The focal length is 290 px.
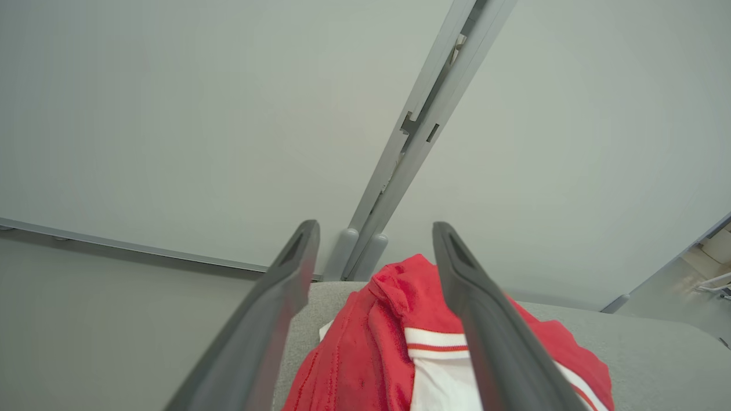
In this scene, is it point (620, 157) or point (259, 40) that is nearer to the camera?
point (259, 40)

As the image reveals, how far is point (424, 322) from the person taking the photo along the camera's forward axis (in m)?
0.185

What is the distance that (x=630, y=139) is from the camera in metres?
0.564

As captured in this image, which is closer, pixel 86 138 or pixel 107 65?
pixel 107 65

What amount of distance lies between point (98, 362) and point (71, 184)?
0.303 meters

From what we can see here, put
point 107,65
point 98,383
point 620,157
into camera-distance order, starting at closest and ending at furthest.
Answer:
point 107,65
point 98,383
point 620,157

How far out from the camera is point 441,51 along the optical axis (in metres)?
0.432

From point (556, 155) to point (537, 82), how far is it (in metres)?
0.168

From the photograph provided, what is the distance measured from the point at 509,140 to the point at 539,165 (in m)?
0.102

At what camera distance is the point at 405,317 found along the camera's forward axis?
188 millimetres

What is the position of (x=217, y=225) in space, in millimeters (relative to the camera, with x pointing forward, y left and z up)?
(553, 289, -40)

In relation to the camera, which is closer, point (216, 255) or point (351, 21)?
point (351, 21)

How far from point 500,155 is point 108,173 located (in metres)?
0.703

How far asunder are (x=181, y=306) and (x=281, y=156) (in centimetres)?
37.7

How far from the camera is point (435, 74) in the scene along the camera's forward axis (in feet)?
1.484

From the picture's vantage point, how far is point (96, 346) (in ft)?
1.491

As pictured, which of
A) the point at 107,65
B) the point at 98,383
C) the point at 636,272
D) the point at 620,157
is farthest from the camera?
the point at 636,272

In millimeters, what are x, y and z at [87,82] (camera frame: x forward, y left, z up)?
(381, 395, 175)

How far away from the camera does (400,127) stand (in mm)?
495

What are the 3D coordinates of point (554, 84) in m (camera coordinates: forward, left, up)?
(0.480, -0.326, 0.208)

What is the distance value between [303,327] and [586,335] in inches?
16.78

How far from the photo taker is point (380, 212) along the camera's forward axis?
0.593 meters

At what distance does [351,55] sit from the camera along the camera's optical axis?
0.417 meters
